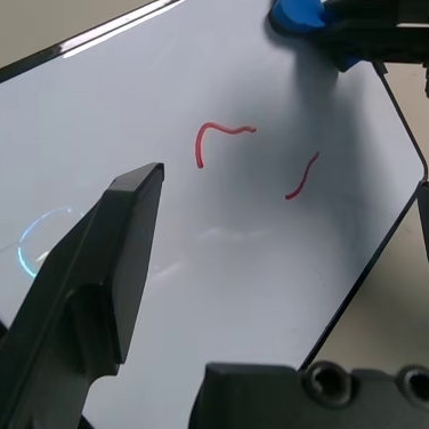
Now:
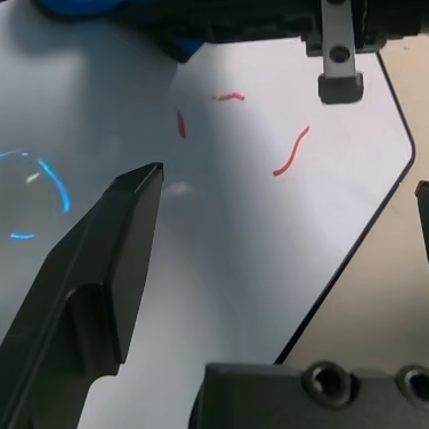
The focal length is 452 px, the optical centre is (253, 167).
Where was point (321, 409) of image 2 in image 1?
on the gripper
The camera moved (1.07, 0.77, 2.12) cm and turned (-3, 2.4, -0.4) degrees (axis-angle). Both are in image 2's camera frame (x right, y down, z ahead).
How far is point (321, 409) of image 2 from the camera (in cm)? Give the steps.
Same point in image 1: it moves with the camera, so can't triangulate
Depth ≈ 5.5 cm
